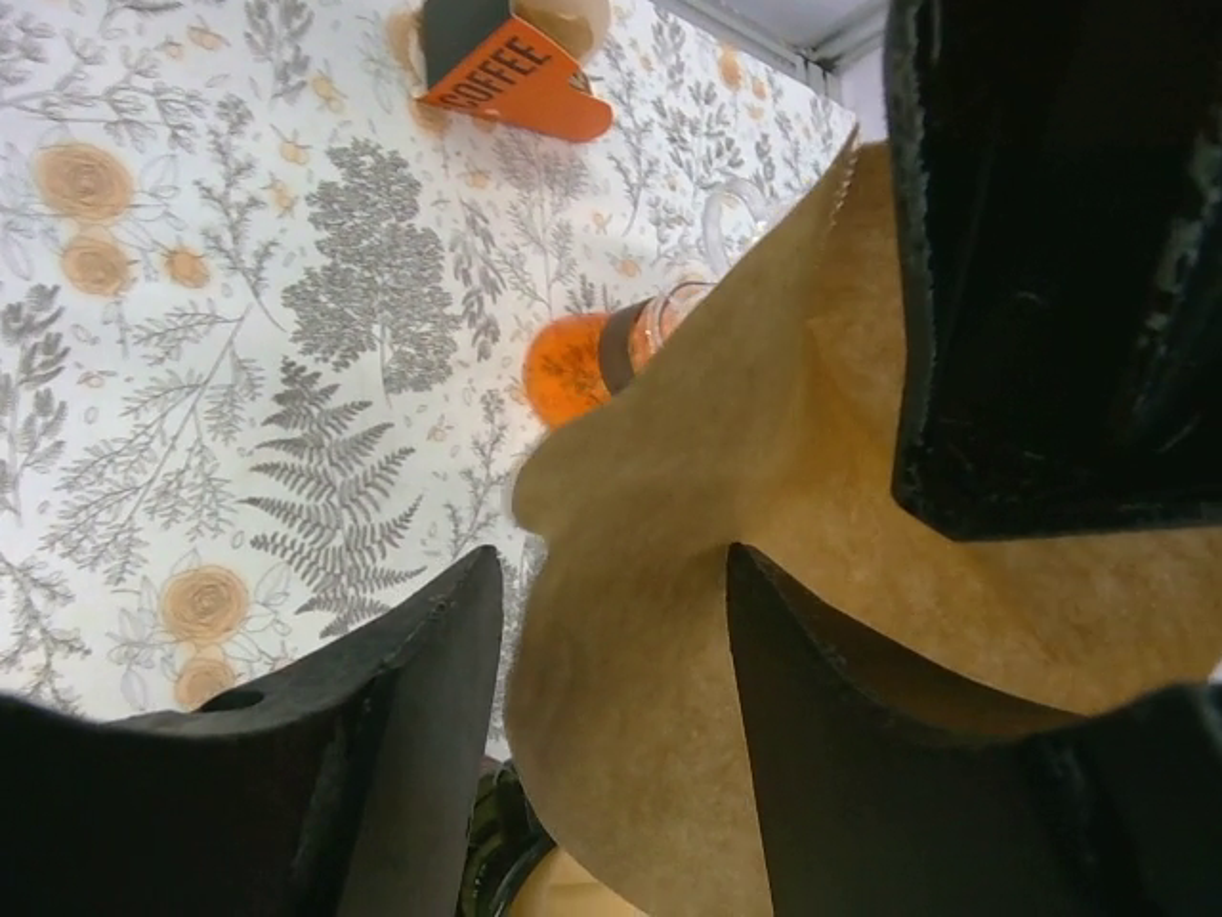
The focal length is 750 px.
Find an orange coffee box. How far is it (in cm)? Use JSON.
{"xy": [512, 65], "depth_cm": 41.9}
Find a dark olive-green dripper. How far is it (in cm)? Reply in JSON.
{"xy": [487, 841], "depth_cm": 27.8}
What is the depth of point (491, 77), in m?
0.433
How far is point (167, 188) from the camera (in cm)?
38.4
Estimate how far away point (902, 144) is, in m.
0.063
